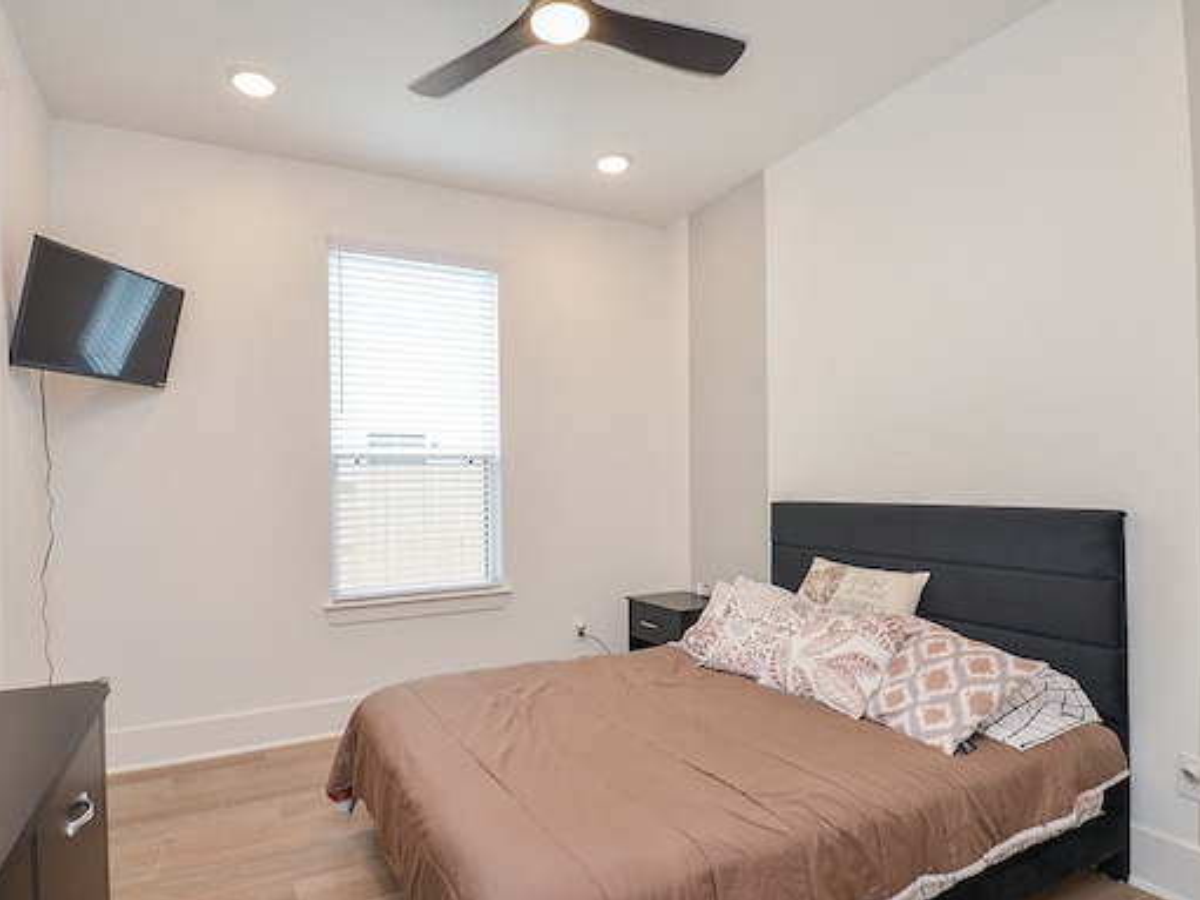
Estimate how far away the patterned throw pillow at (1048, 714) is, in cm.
204.9
